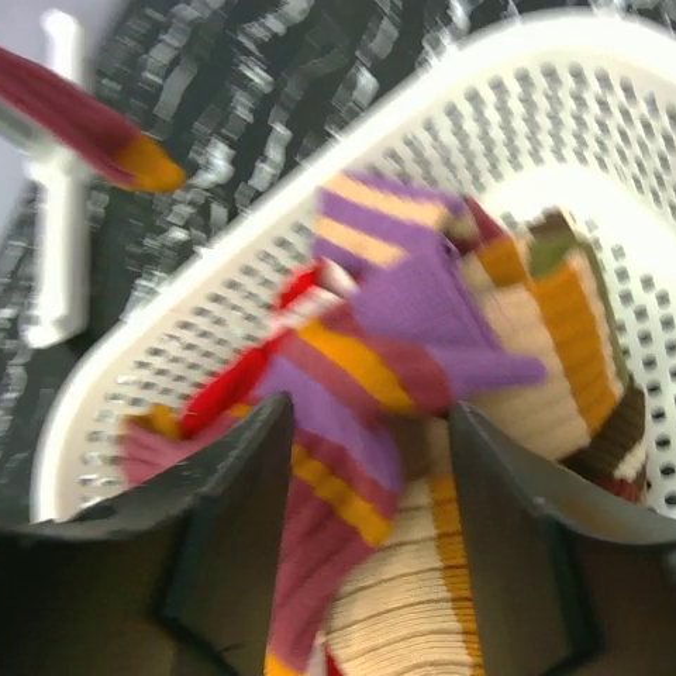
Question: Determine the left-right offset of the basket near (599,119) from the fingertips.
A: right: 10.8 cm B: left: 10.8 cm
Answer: A

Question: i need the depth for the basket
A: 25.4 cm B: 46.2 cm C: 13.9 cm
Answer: A

